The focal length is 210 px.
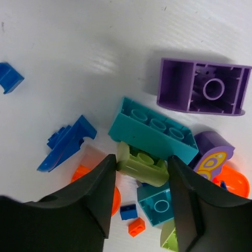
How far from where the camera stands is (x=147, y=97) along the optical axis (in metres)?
0.165

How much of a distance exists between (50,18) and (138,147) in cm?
10.8

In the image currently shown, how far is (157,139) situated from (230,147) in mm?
56

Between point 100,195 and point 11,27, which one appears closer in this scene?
point 100,195

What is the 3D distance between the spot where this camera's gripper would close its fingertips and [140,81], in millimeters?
59

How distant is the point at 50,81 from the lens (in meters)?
0.161

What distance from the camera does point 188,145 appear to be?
143mm

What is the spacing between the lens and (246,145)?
0.178 meters

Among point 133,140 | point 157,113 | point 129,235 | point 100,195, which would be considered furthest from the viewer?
point 129,235

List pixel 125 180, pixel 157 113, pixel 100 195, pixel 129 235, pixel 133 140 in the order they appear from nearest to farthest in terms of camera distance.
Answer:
pixel 100 195 < pixel 133 140 < pixel 157 113 < pixel 125 180 < pixel 129 235

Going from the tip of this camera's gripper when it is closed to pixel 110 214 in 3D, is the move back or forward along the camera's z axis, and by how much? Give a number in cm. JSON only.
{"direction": "back", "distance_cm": 3.4}

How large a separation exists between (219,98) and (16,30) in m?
0.148

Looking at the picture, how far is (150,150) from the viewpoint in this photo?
0.475ft

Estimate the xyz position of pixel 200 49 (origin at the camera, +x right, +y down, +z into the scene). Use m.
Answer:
(0.057, -0.058, 0.153)

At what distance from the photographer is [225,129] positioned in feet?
0.568

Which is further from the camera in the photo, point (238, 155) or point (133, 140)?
point (238, 155)

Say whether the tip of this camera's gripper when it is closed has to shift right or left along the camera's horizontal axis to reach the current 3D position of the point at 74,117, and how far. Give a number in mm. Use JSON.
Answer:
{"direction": "left", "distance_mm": 53}

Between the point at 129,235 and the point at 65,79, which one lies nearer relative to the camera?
the point at 65,79

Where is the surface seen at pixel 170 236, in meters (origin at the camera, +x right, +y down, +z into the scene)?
(0.041, 0.104, 0.187)

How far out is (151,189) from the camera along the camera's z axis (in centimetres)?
17.3

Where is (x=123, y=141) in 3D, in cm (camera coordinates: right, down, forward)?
(-0.1, 1.1, 14.3)

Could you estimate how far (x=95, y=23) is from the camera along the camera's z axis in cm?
14.8

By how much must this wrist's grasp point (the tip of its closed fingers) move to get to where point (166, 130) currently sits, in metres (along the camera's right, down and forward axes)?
(0.020, -0.020, 0.010)

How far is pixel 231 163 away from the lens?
7.23 inches

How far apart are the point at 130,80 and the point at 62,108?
0.193 feet

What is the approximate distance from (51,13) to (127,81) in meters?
0.069

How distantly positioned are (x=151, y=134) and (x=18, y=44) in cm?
11.3
